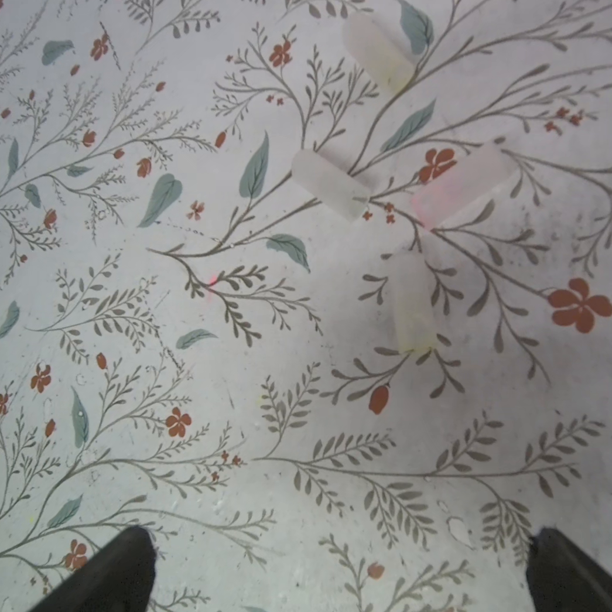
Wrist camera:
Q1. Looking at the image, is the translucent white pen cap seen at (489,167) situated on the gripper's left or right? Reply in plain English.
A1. Should be right.

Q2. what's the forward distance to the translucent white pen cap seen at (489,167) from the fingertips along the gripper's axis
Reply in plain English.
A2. 10.4 cm.

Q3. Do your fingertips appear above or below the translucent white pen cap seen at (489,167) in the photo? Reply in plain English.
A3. The fingertips appear below the translucent white pen cap seen at (489,167) in the photo.

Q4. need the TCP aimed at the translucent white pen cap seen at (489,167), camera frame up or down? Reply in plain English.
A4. Nudge it up.

